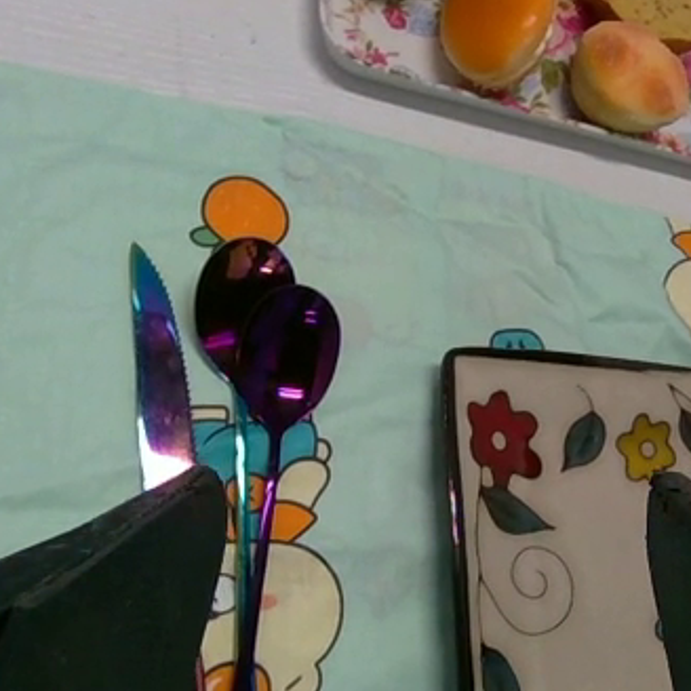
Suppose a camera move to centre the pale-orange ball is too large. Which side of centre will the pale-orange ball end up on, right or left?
Left.
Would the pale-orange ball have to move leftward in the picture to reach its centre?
Yes.
